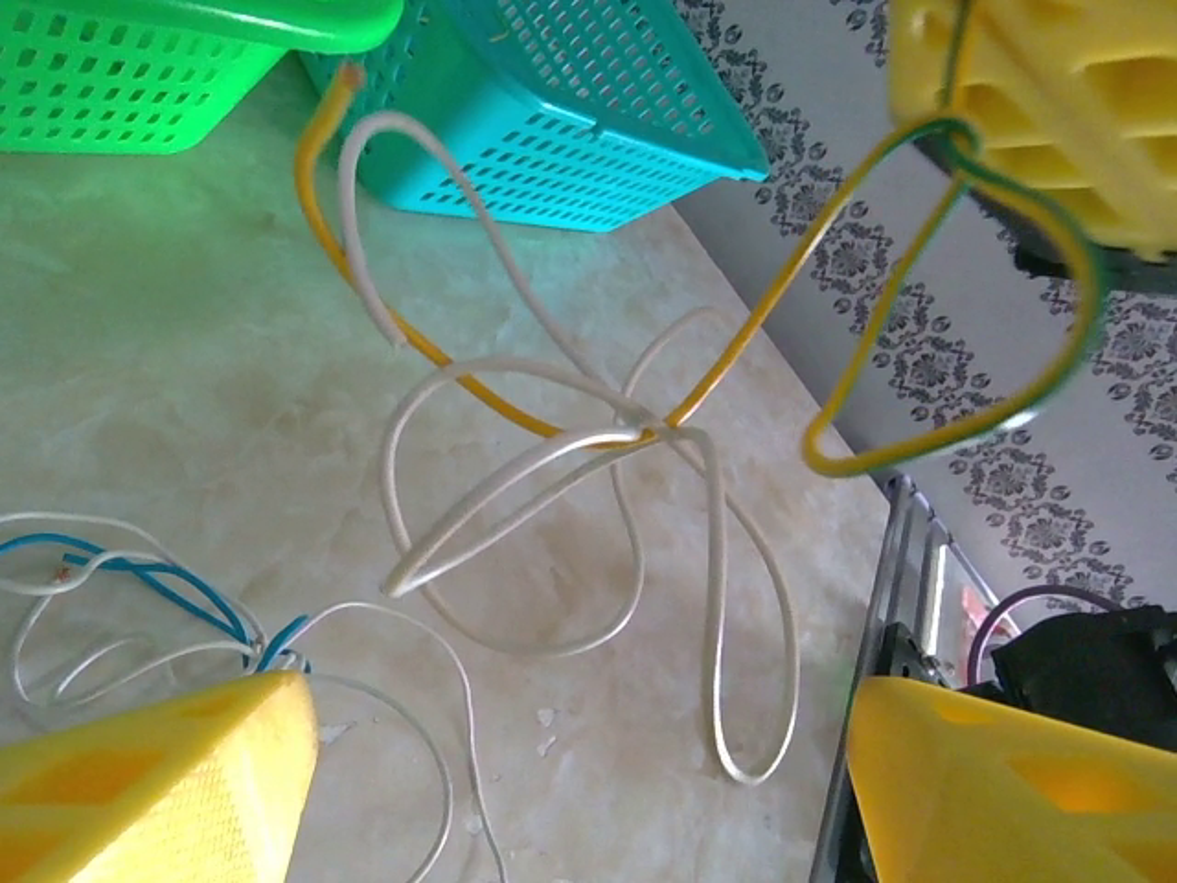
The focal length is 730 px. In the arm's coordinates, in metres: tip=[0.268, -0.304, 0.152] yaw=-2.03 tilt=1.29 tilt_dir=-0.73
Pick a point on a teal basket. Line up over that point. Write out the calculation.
Teal basket: pixel (585, 114)
Spot straight below the gripper: (194, 875)
Error right in the image ≈ 0.019 m
Error up in the image ≈ 0.241 m
Image right, in the arm's axes = (cos(yaw), sin(yaw)) = (cos(-2.03), sin(-2.03)) = (-0.443, -0.896)
Image up, in the arm's axes = (-sin(yaw), cos(yaw)) = (0.896, -0.443)
Move = error right * image right + error up * image up = 0.019 * (-0.443, -0.896) + 0.241 * (0.896, -0.443) = (0.208, -0.124) m
New position = tip + move = (0.268, -0.304) + (0.208, -0.124) = (0.476, -0.428) m
Length of the move = sqrt(0.208^2 + (-0.124)^2) = 0.242 m
Lined up before the move (within 0.02 m)? 0.242 >= 0.02, so no
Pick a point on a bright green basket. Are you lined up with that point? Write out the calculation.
Bright green basket: pixel (100, 74)
Spot straight below the gripper: (194, 875)
Error right in the image ≈ -0.108 m
Error up in the image ≈ 0.169 m
Image right, in the arm's axes = (cos(yaw), sin(yaw)) = (cos(-2.03), sin(-2.03)) = (-0.443, -0.896)
Image up, in the arm's axes = (-sin(yaw), cos(yaw)) = (0.896, -0.443)
Move = error right * image right + error up * image up = -0.108 * (-0.443, -0.896) + 0.169 * (0.896, -0.443) = (0.199, 0.022) m
New position = tip + move = (0.268, -0.304) + (0.199, 0.022) = (0.467, -0.282) m
Length of the move = sqrt(0.199^2 + 0.022^2) = 0.200 m
Lined up (within 0.02 m)? 0.200 >= 0.02, so no
